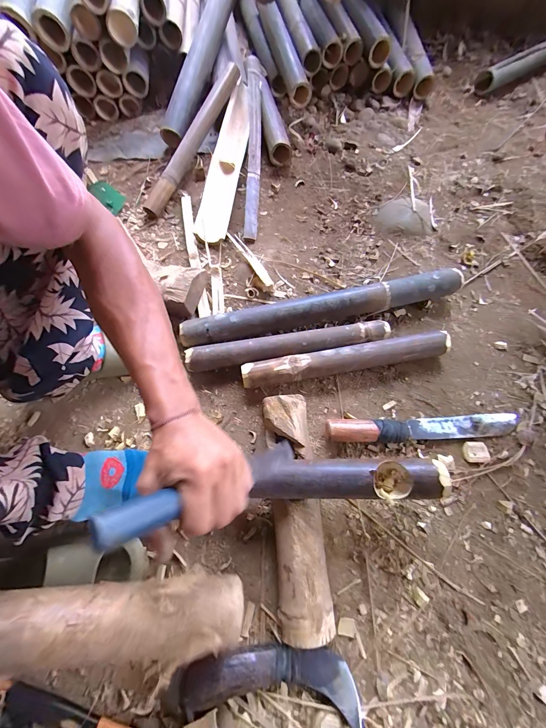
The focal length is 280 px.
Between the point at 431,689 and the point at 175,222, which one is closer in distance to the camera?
the point at 431,689

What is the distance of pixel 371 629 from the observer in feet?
1.27

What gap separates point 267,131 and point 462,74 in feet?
2.73

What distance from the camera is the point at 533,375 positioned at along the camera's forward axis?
535mm

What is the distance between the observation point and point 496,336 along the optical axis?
57.4 centimetres

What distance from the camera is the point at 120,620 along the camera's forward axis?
0.28 m

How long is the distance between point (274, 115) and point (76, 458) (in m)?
0.91

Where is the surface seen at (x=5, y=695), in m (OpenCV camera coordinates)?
(-0.326, 0.402, 0.347)

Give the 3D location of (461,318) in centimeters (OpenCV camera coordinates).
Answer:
(39.9, -9.7, 59.0)

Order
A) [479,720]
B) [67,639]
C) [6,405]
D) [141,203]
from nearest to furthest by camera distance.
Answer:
[67,639] → [479,720] → [6,405] → [141,203]

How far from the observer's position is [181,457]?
239mm

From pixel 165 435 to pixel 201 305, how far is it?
1.186ft

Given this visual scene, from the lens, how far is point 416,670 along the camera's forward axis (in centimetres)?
37.2

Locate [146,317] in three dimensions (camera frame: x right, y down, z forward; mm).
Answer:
(-133, -49, 291)

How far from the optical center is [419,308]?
0.58 m

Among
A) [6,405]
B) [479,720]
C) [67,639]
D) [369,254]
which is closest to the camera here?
[67,639]

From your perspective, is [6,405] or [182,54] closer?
[6,405]

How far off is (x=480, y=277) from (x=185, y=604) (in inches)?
31.84

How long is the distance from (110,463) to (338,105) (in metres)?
1.12

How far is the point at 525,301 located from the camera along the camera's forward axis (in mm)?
610

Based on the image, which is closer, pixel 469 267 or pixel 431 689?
pixel 431 689

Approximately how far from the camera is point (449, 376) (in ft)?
1.73

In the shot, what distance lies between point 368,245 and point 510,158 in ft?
1.91
